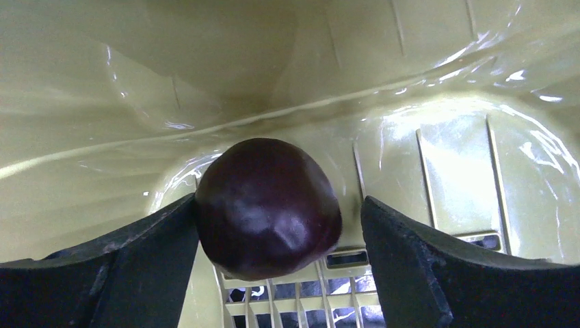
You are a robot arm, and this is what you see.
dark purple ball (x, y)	(260,198)
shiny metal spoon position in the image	Not in the image
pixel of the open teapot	Not in view
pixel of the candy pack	Not in frame
